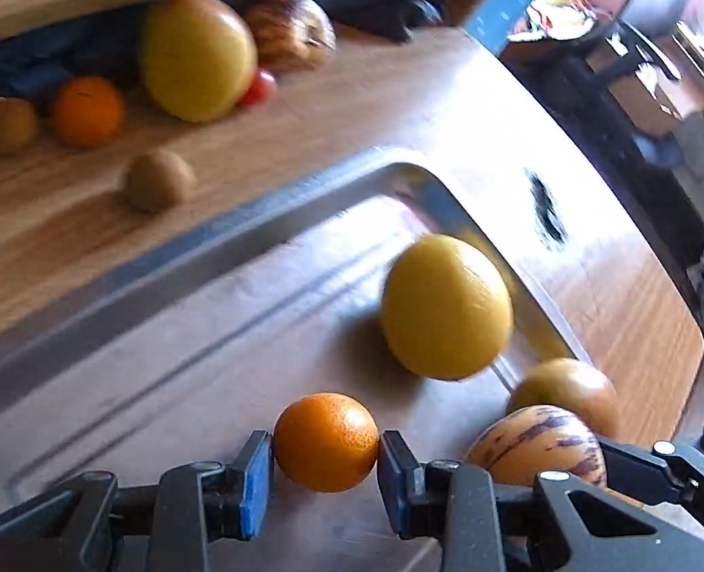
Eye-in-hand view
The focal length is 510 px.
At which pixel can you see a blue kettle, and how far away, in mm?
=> not in view
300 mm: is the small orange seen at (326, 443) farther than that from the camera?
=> no
